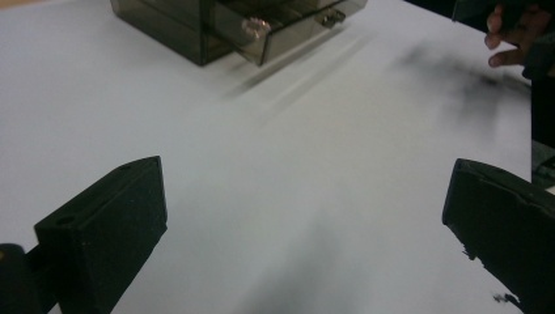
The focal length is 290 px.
Query: Depth of the surface at (185, 296) from the viewer? Measure in cm. A rough figure will do.
Result: ~15 cm
Query: What's the depth of the drawer knob at (254, 26) in this frame? Measure in cm. A rough figure will do.
Result: ~22 cm
Query: the surface at (147, 297) or the surface at (183, 51) nearer to camera
Result: the surface at (147, 297)
Query: Quick sanity check: the surface at (429, 106) more than 20 cm out from the camera? True or false?
Result: true
